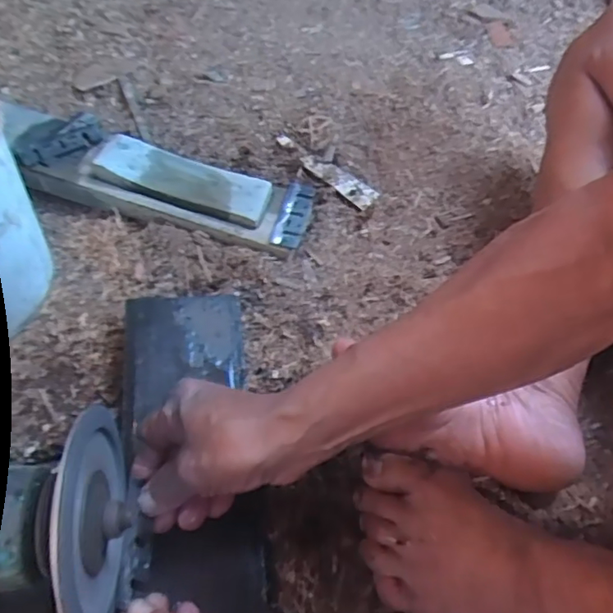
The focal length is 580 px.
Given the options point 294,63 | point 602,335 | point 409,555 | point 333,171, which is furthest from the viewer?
point 294,63

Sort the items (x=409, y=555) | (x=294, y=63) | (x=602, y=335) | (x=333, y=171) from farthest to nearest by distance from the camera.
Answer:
(x=294, y=63), (x=333, y=171), (x=409, y=555), (x=602, y=335)

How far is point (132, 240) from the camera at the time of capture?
1.934 ft

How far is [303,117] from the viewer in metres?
0.713

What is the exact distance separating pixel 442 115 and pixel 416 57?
0.126m

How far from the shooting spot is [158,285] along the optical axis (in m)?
0.557

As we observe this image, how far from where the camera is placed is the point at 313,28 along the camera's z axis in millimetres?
826

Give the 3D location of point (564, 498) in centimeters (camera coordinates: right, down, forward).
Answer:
(21.1, 15.7, 47.1)

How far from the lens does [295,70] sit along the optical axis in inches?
30.47

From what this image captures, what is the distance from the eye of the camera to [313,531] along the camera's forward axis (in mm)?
438

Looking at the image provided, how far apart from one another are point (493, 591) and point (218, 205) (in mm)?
410

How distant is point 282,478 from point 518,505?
211 millimetres

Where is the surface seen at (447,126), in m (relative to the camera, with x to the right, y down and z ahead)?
(0.174, -0.222, 0.715)

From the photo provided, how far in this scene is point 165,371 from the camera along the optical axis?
469 mm

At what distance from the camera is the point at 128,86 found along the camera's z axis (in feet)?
2.364

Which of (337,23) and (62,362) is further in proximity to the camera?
(337,23)

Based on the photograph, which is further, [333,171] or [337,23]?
[337,23]

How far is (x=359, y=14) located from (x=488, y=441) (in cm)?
67.5

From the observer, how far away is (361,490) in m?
0.455

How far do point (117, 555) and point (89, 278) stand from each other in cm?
29.6

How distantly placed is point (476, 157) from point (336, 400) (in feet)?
1.498

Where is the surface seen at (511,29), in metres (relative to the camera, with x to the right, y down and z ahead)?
(0.293, -0.397, 0.827)

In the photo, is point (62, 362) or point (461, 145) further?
point (461, 145)
